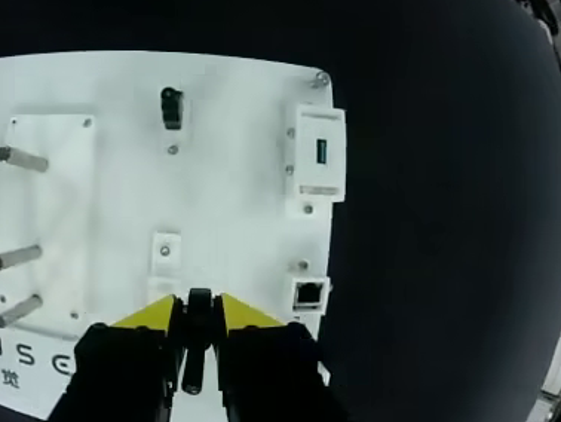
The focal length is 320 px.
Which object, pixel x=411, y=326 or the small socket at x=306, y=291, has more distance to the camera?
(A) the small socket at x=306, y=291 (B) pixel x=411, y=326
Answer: (B)
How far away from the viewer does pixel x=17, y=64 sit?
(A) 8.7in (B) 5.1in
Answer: (B)
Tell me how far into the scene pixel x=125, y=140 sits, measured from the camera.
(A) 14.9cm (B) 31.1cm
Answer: (A)
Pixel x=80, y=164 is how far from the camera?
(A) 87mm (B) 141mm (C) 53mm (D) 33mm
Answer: (B)
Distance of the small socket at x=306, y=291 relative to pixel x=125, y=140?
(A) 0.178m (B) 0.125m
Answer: (B)
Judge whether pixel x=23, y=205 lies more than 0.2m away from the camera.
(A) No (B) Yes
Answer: (A)
